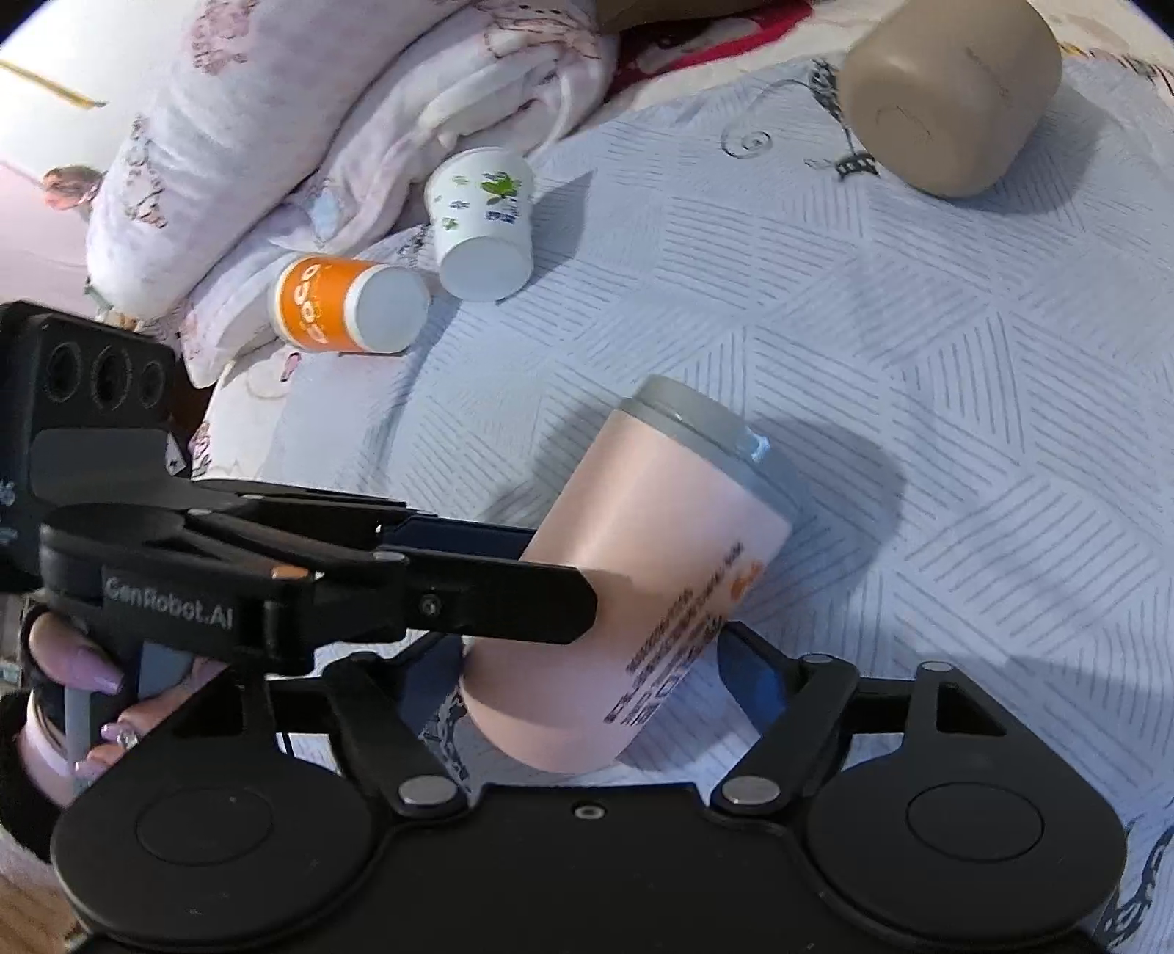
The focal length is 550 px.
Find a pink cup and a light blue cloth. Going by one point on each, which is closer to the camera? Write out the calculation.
Pink cup: at (679, 505), depth ~ 12.0 cm
Light blue cloth: at (963, 372), depth ~ 14.9 cm
Compare the depths: 12.0 < 14.9
Closer: pink cup
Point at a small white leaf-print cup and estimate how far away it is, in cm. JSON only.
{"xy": [478, 197], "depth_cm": 26.4}
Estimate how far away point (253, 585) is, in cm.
8.4
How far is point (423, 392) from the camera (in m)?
0.32
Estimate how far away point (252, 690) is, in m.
0.08
